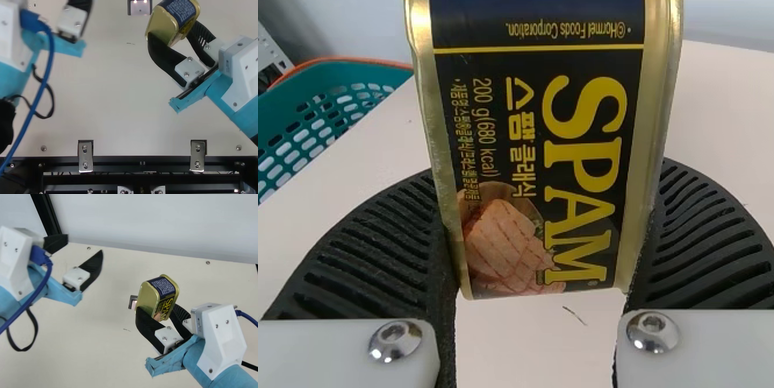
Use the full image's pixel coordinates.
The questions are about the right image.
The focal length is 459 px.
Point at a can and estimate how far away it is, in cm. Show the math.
Pixel: (542, 110)
Endpoints: (422, 116), (671, 104)
Apparent size = √((671 - 422)² + (116 - 104)²) = 249 px
Real size ≈ 4.6 cm
Depth = focal length × real size / apparent size = 459 × 4.6 / 249 = 8.5 cm
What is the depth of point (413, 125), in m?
0.509
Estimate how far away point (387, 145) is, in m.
0.494
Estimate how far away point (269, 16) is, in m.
1.121
